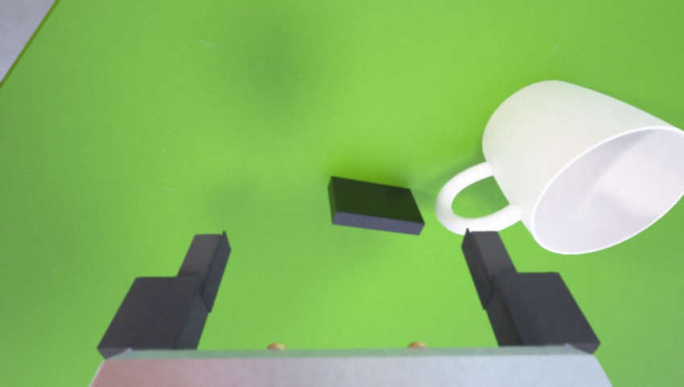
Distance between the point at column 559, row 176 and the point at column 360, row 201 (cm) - 14 centimeters
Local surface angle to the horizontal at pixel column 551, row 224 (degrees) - 87 degrees
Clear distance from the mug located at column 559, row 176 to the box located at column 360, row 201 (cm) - 1 centimeter
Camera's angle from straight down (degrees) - 38 degrees
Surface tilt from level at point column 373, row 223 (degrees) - 0 degrees
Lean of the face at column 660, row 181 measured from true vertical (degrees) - 1 degree
